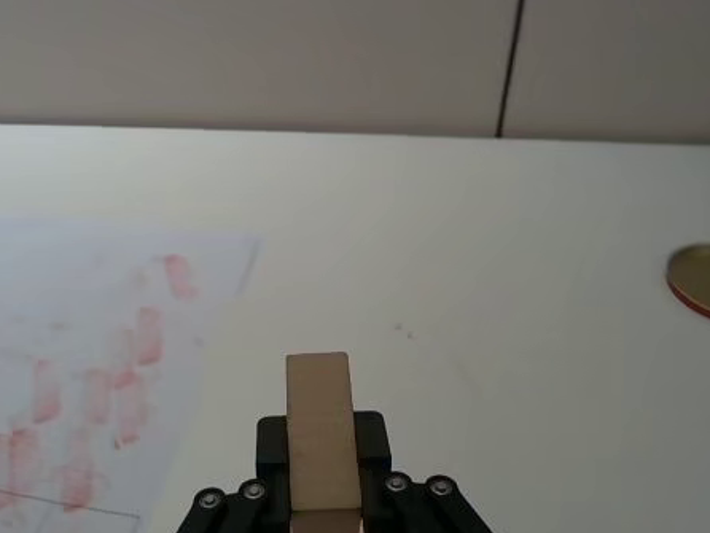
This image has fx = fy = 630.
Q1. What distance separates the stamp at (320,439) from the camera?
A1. Roughly 0.160 metres from the viewpoint.

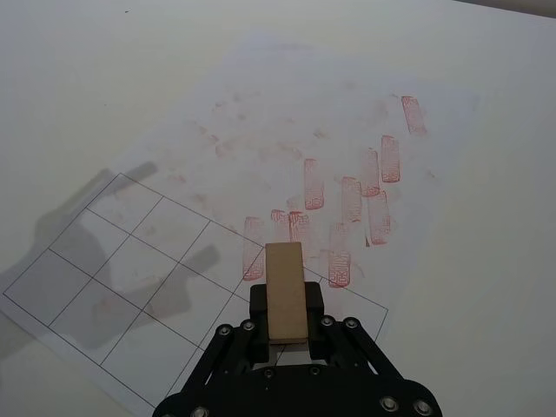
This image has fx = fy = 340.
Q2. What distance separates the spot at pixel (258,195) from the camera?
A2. Roughly 0.210 metres from the viewpoint.

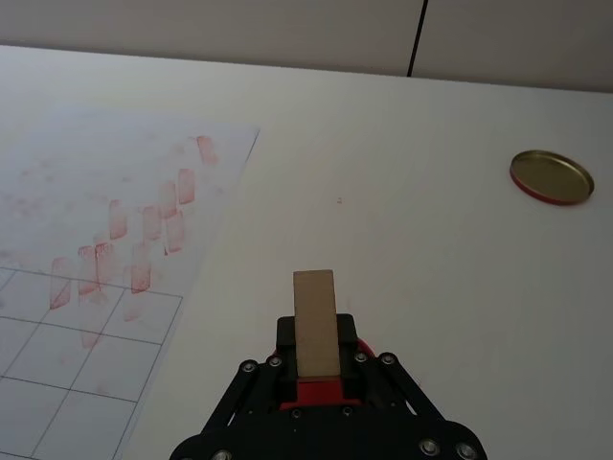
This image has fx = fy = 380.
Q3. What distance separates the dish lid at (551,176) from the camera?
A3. Roughly 0.314 metres from the viewpoint.

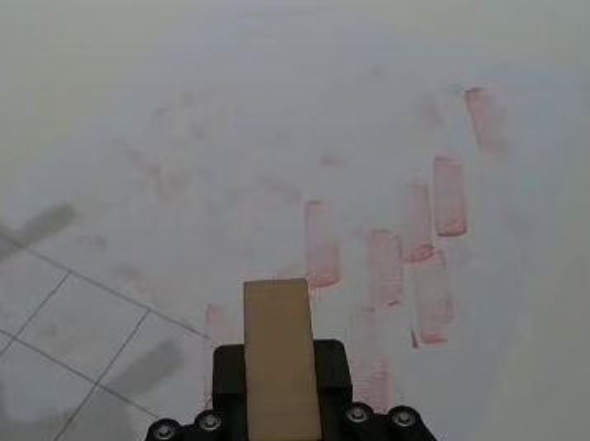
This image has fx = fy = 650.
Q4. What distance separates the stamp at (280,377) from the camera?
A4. Roughly 0.162 metres from the viewpoint.

